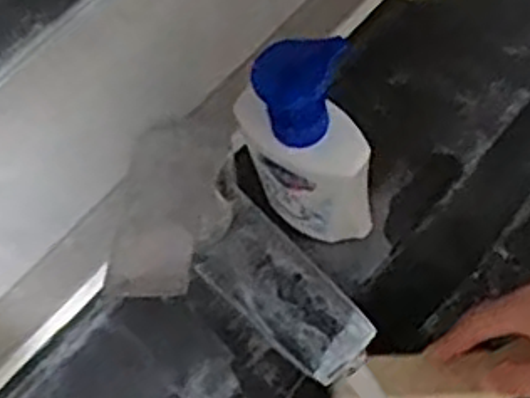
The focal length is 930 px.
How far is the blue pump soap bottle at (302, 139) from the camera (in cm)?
49.0
